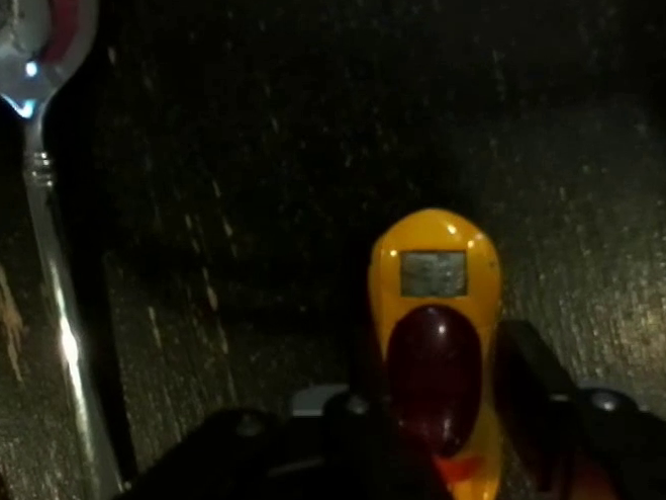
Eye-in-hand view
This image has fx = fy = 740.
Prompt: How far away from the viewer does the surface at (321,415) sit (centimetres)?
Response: 12.6 cm.

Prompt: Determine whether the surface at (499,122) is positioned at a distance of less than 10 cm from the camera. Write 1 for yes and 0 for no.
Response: 0

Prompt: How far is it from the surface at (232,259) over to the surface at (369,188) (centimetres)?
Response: 3.7 cm.

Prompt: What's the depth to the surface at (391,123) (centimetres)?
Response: 18.0 cm.

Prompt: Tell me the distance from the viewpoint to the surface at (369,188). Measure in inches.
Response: 7.1 in.

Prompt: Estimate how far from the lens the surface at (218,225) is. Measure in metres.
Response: 0.181 m.

